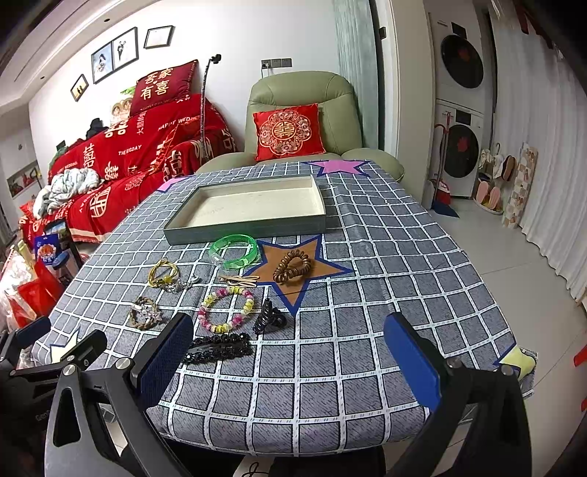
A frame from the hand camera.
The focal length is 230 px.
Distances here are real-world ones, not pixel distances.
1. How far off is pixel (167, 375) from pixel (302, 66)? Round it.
~84in
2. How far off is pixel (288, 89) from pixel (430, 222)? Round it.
~54in
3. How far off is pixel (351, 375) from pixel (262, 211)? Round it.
~13in
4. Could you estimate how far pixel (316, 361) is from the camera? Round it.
~8in
